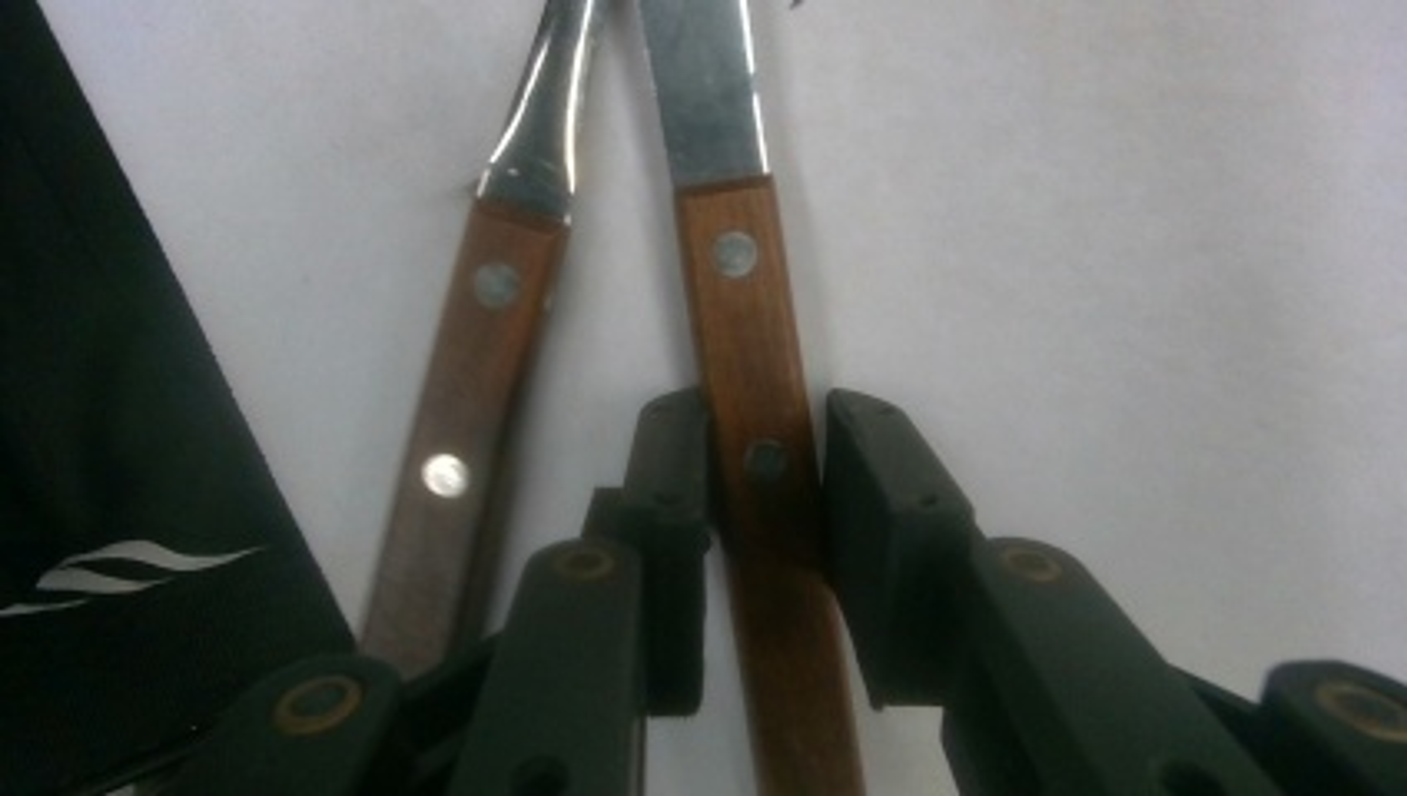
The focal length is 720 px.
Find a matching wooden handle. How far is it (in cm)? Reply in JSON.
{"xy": [462, 432], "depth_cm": 10.5}
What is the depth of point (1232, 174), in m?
0.108
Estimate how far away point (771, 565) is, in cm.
8.9
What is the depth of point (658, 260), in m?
0.106
